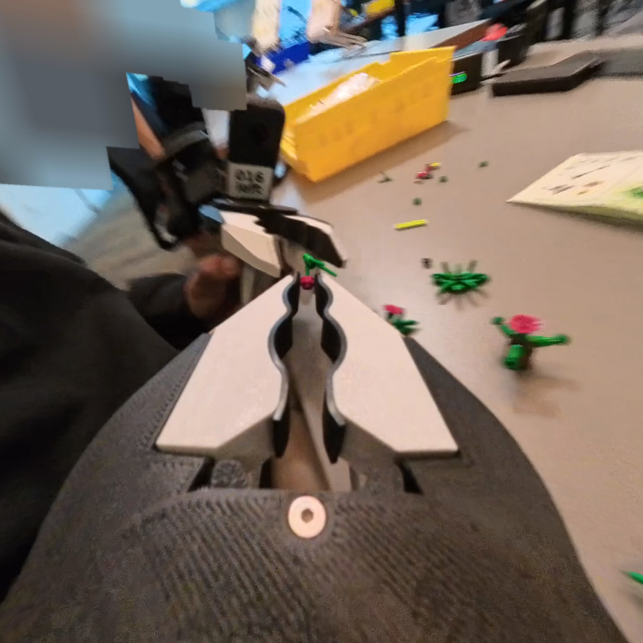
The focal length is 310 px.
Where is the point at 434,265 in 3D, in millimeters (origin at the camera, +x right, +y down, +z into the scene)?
(107, -56, 299)

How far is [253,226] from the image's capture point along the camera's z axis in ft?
0.617

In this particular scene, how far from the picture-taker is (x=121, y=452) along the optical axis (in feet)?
0.207

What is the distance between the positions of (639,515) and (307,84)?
4.097ft

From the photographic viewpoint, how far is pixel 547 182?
324 millimetres

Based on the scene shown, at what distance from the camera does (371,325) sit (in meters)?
0.100

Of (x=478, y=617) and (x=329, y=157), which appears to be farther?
(x=329, y=157)

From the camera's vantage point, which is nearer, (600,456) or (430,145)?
(600,456)

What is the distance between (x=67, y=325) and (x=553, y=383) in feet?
1.052

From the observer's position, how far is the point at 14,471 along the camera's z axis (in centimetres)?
14.4

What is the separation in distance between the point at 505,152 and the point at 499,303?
27.5 centimetres

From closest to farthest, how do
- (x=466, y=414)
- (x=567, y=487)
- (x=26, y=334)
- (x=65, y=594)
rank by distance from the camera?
(x=65, y=594), (x=466, y=414), (x=567, y=487), (x=26, y=334)

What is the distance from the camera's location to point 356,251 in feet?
1.169

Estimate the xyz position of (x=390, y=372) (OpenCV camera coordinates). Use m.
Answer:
(0.018, 0.013, 0.084)

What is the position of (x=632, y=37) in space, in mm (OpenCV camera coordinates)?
(537, -497, 528)

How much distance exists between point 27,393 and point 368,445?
0.652 ft

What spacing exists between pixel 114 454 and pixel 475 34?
42.88 inches

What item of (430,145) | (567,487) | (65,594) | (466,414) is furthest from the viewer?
(430,145)

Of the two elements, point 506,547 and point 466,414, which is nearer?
point 506,547

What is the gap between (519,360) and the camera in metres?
0.193

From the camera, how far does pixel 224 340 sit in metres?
0.092

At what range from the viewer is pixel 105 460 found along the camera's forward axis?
0.201 feet

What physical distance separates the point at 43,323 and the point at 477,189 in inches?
17.04
